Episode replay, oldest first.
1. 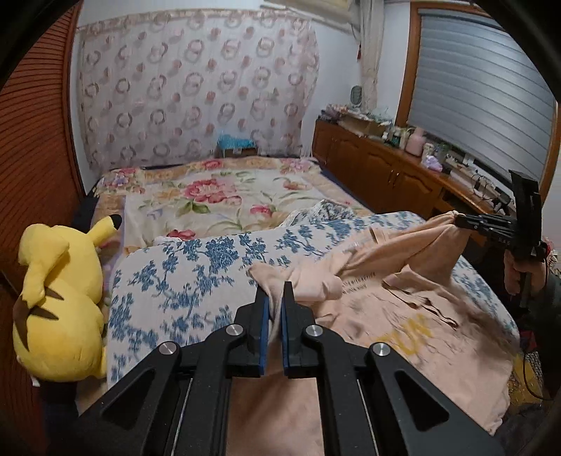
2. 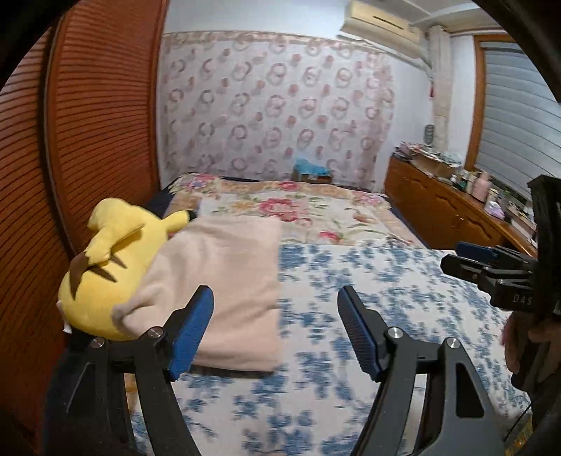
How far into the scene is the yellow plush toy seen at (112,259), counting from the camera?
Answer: roughly 0.37 m
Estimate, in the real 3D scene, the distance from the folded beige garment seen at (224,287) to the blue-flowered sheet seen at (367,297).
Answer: roughly 0.19 m
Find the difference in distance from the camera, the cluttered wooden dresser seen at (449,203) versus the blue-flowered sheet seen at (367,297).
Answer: roughly 0.90 m
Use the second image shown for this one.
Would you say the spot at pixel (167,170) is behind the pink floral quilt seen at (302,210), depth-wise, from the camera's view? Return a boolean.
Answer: true
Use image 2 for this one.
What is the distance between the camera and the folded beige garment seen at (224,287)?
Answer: roughly 0.23 m
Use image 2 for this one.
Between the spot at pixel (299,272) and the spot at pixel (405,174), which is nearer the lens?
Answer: the spot at pixel (299,272)
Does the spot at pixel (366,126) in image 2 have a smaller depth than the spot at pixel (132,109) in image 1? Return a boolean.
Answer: false
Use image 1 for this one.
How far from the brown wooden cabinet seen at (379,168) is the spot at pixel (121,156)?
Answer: roughly 2.11 m
